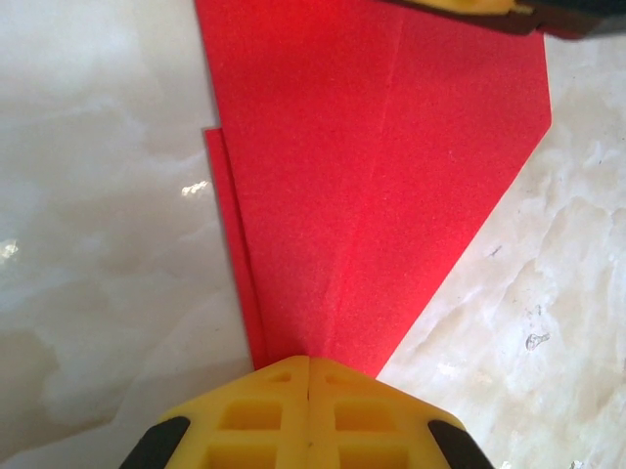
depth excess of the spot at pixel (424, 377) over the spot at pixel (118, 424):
38 mm
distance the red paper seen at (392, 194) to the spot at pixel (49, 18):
82 mm
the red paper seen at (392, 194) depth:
103 mm
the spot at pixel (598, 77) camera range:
140 mm
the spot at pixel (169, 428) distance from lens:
60 mm
